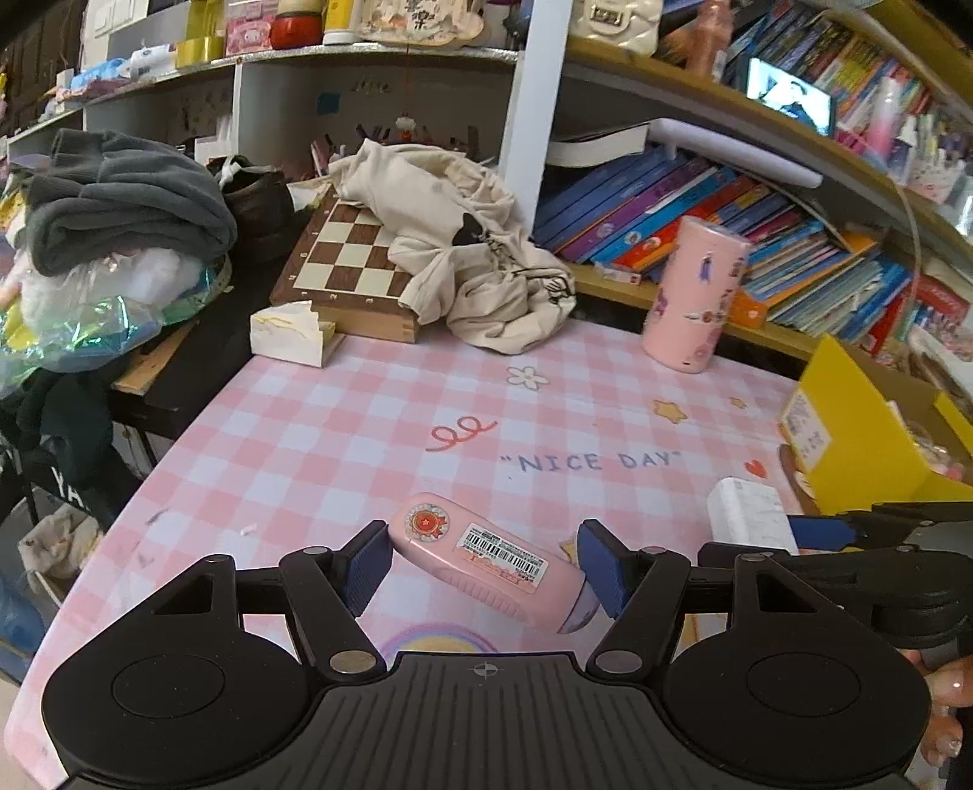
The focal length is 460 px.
If a hand at the photo's centre retreats from the yellow box at pixel 859,459, does it go left or right?
Answer: left
In a list sorted by decreasing x-coordinate, would an object exactly at the image centre come before or after the yellow box at pixel 859,459?
Answer: after
